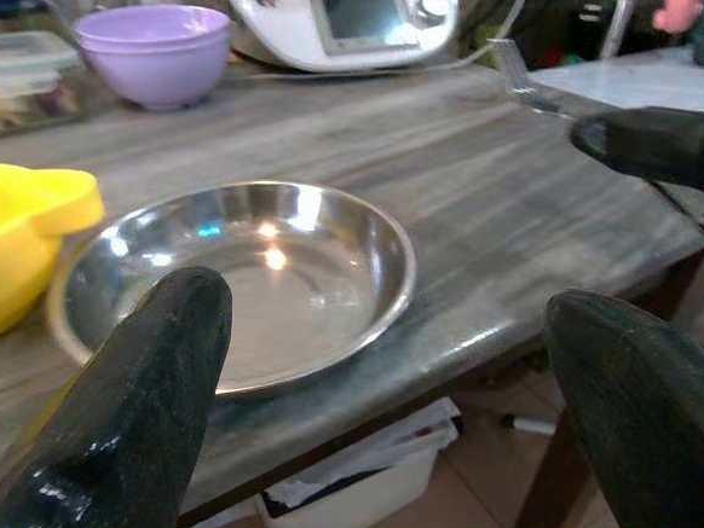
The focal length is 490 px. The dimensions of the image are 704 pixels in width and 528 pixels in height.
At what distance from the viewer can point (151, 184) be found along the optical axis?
1.206 feet

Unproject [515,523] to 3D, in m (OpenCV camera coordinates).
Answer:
(0.274, 0.434, 0.807)

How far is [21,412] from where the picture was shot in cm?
19.9

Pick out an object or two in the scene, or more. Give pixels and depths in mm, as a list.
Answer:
- dish [242,271]: 269 mm

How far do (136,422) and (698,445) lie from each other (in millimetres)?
70

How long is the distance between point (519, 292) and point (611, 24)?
0.627 metres

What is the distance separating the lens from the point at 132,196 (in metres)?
0.350

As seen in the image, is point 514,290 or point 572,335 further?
point 514,290

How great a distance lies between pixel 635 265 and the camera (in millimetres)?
286

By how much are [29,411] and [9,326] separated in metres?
0.056

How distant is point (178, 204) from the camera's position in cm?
27.7

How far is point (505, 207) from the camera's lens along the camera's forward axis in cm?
33.8

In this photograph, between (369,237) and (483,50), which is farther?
(483,50)

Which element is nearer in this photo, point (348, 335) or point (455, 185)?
point (348, 335)

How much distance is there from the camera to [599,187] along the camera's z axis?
1.186 ft

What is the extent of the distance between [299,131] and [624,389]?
41.8cm

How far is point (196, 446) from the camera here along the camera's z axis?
8.3cm

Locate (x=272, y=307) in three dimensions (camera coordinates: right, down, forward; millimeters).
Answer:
(-40, 22, 250)
